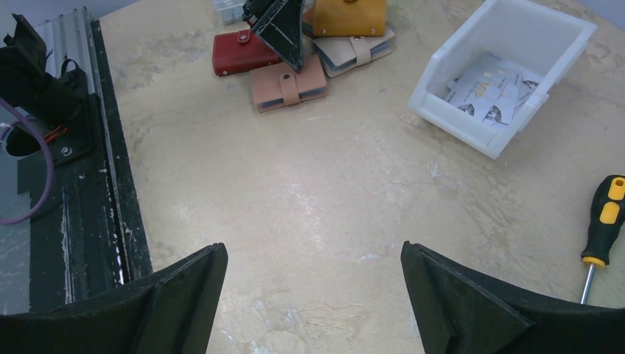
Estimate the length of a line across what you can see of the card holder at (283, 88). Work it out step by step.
Real size: about 10.4 cm
Opposite edges: (252, 92), (323, 74)
Size in the image = sqrt((323 - 252)^2 + (92 - 74)^2) = 73 px
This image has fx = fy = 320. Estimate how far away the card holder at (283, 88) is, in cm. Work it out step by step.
Distance = focal length * real size / size in the image = 320 * 10.4 / 73 = 45.6 cm
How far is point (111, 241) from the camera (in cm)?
40.4
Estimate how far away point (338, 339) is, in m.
0.319
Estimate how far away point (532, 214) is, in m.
0.347
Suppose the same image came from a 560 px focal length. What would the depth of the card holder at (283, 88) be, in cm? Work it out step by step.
Distance = focal length * real size / size in the image = 560 * 10.4 / 73 = 79.8 cm
